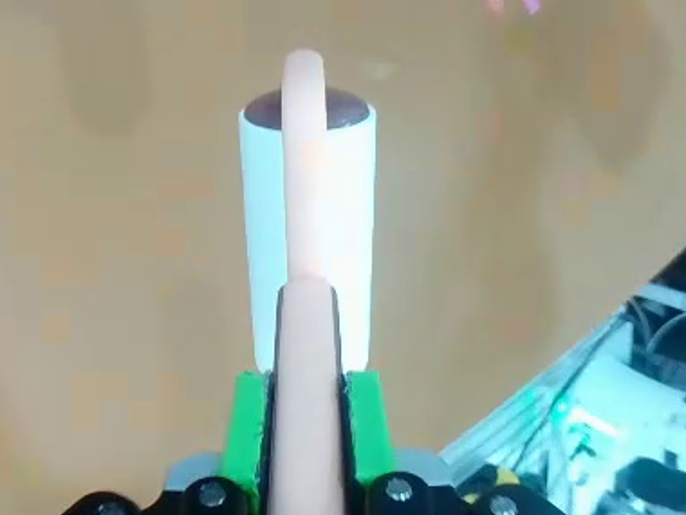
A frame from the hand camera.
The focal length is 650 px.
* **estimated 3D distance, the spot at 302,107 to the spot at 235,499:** 11 cm
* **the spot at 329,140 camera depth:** 18 cm
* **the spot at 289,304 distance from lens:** 17 cm
